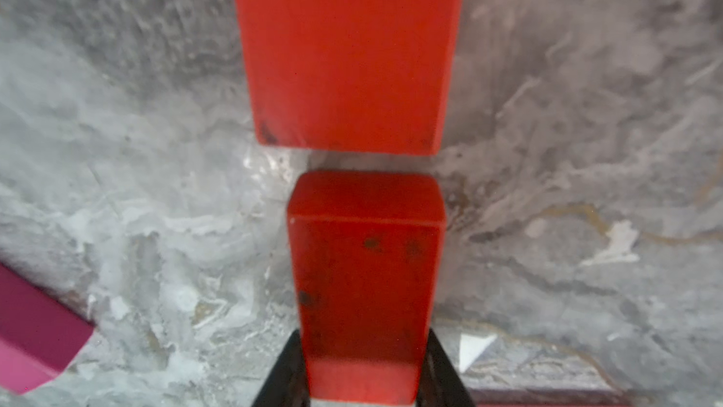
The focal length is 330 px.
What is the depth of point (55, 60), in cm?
6.4
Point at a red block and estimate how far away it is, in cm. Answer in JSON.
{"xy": [368, 221], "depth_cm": 5.9}
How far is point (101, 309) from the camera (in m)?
0.10
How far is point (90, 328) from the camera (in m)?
0.11
